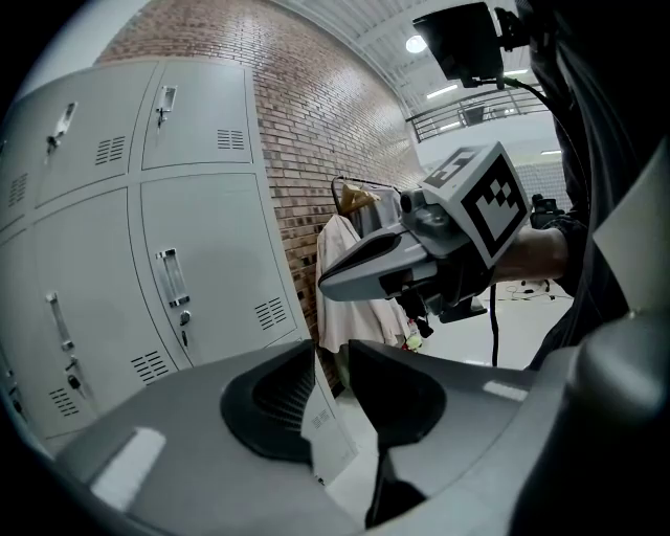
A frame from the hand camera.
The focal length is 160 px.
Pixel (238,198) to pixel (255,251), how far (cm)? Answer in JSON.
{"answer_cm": 13.0}
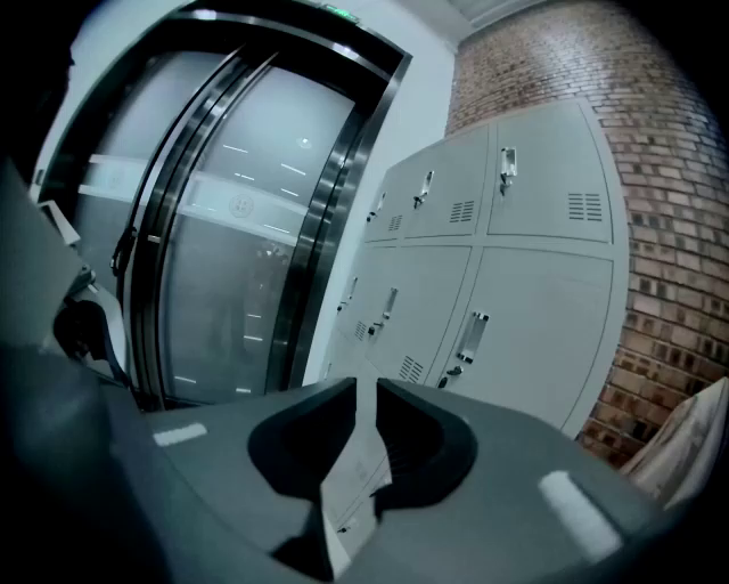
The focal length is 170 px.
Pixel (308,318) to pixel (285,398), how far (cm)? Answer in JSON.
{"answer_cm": 78.7}
